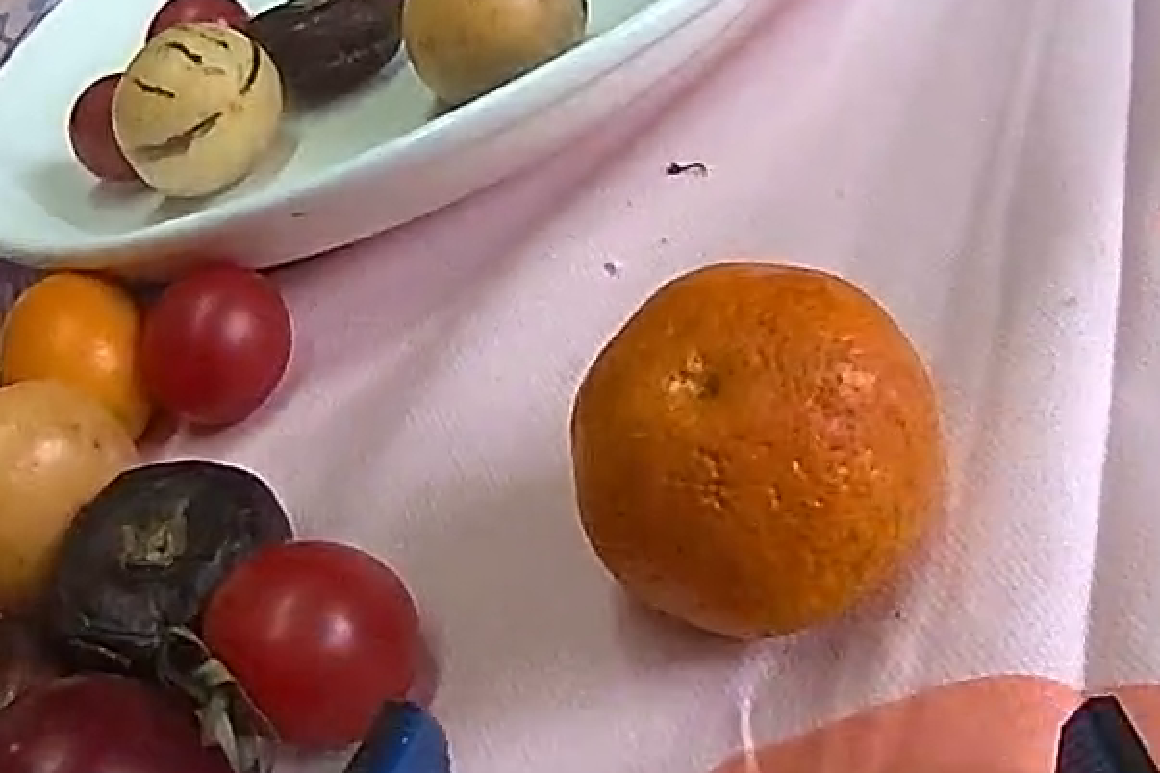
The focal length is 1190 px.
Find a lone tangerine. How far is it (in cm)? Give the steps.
Pixel: (760, 447)
Edges: (737, 261), (779, 638)
Apparent size = sqrt((779 - 737)**2 + (638 - 261)**2) = 379 px
Real size ~ 4.6 cm
Distance = focal length * real size / apparent size = 1190 * 4.6 / 379 = 14.4 cm
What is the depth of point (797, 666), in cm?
14.9
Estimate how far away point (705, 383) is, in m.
0.137
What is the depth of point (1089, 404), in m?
0.165
